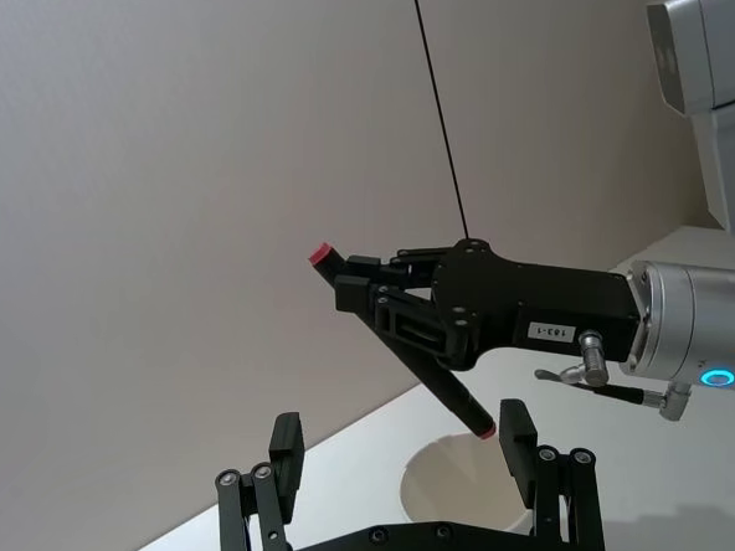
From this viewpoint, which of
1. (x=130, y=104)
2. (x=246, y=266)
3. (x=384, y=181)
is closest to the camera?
(x=130, y=104)

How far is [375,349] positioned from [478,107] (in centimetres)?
30.5

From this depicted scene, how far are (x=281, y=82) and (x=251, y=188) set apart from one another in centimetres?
10.3

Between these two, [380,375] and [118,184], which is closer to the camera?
[118,184]

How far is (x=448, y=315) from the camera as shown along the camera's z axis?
21.0 centimetres

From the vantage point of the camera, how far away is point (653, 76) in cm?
67.7

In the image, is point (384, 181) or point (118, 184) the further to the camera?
point (384, 181)

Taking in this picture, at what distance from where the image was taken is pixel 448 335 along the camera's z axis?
210 mm

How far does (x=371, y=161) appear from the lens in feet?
1.69

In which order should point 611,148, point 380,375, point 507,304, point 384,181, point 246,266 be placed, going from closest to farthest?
point 507,304 → point 246,266 → point 384,181 → point 380,375 → point 611,148

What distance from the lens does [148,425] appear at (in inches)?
18.05

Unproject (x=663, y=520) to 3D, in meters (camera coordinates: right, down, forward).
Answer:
(0.222, 0.184, 0.363)

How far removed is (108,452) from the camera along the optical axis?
44.6 cm

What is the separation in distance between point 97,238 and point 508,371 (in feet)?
1.47

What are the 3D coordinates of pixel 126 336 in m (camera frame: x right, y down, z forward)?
(-0.212, 0.054, 0.435)

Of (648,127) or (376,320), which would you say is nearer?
(376,320)

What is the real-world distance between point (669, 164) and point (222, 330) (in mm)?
706

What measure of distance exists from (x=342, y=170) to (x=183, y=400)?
0.27 meters

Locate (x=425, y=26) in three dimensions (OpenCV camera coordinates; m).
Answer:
(0.062, -0.265, 0.510)

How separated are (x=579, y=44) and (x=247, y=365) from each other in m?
0.56

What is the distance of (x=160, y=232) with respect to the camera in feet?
1.42

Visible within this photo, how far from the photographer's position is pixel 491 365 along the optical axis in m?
0.59

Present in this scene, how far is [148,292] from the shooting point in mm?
436
